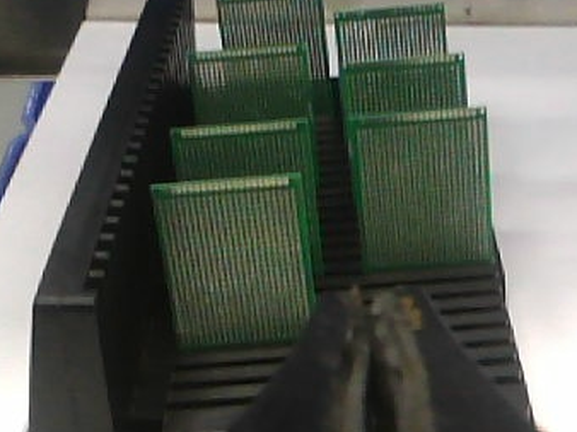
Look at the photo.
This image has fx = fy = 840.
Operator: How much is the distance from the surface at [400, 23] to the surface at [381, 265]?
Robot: 5 inches.
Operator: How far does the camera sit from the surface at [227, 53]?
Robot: 16 inches.
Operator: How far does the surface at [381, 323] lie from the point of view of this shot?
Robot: 4 inches.
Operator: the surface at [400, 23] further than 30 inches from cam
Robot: No.
